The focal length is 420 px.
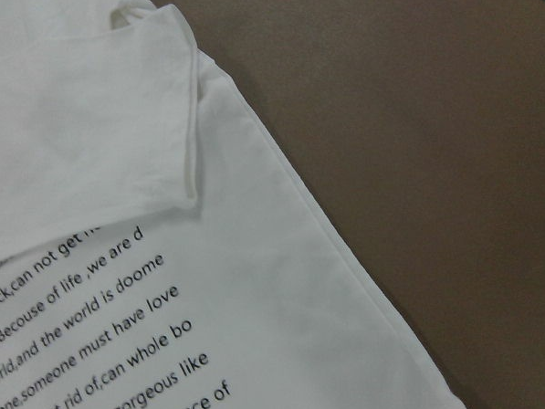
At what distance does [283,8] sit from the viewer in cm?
26.2

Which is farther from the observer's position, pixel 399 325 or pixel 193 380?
pixel 193 380

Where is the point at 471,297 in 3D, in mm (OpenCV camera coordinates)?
(102, 48, 216)

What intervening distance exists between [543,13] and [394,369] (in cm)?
20.3

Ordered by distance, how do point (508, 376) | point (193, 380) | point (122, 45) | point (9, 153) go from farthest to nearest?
point (9, 153), point (122, 45), point (193, 380), point (508, 376)

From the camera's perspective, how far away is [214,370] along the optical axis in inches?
9.82

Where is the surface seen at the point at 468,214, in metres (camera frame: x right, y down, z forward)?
(0.103, 0.005, 0.219)

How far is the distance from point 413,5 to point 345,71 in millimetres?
53

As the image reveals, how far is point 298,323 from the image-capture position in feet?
0.781

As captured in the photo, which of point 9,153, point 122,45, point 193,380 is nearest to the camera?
point 193,380

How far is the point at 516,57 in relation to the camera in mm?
220

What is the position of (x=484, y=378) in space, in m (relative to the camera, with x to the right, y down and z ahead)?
(0.106, 0.087, 0.210)

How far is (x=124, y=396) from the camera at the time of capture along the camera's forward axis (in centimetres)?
26.5

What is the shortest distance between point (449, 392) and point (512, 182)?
11.2cm

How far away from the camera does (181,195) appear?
265 millimetres

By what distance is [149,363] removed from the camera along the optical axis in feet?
0.861

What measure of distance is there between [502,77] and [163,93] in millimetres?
201

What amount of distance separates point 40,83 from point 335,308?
262mm

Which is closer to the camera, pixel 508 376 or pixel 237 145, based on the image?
pixel 508 376

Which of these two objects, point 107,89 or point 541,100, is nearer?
point 541,100

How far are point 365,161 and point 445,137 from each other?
0.143 ft

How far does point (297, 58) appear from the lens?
25.6cm

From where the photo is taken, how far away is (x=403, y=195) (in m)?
0.230
